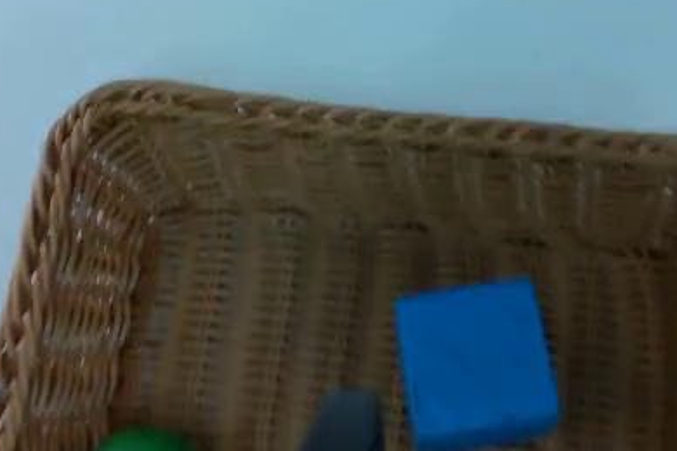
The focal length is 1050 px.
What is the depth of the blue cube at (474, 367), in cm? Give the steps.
Actual size ≈ 5.1 cm
Edges: (402, 379), (548, 355)
Size in the image = √((548 - 402)² + (379 - 355)²) = 148 px
Distance = focal length · actual size / size in the image = 1050 · 5.1 / 148 = 36.2 cm
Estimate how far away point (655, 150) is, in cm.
39.6
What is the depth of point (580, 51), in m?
0.491
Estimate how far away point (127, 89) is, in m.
0.409
